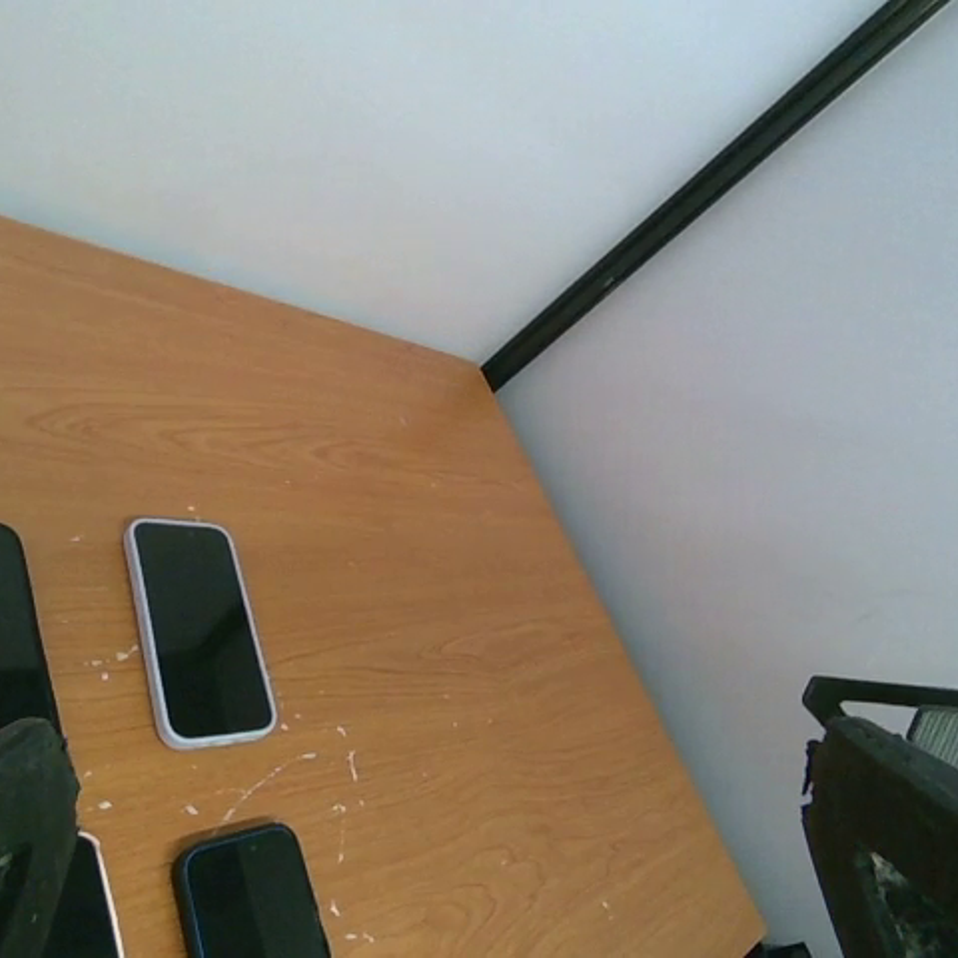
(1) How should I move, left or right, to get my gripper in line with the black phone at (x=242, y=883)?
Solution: Left
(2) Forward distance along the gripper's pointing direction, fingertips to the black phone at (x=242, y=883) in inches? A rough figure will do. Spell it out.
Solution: Eight inches
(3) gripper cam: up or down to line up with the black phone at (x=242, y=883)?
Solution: Down
